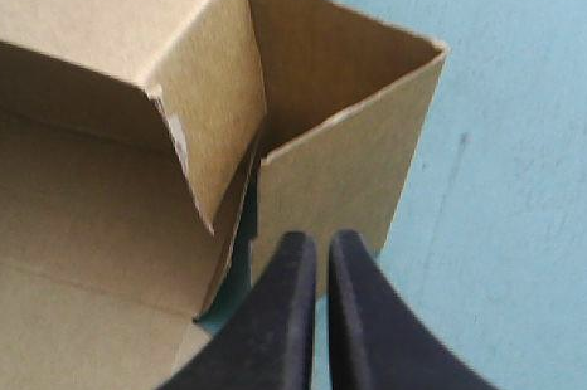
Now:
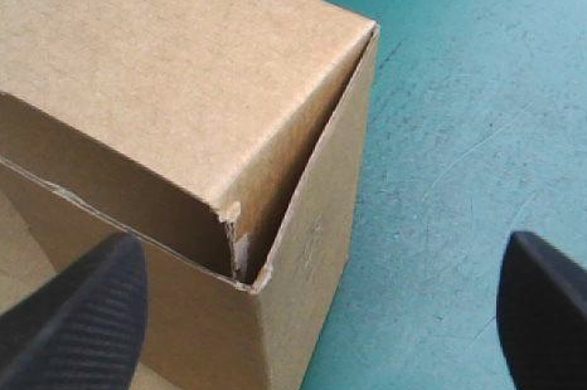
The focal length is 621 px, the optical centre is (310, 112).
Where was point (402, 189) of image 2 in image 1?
hidden
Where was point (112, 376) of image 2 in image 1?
on the gripper
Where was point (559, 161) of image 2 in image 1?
hidden
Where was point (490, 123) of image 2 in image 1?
hidden
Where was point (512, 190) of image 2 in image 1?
hidden
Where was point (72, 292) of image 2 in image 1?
on the gripper
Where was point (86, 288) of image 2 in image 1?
on the gripper
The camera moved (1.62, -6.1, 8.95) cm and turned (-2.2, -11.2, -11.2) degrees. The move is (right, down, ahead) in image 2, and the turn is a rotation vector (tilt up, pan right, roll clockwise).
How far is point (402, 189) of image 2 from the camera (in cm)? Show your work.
In image 1: hidden, so can't triangulate
Depth by eye: about 37.1 cm
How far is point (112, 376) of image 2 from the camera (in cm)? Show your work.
In image 1: it moves with the camera, so can't triangulate
Depth by eye: about 10.5 cm
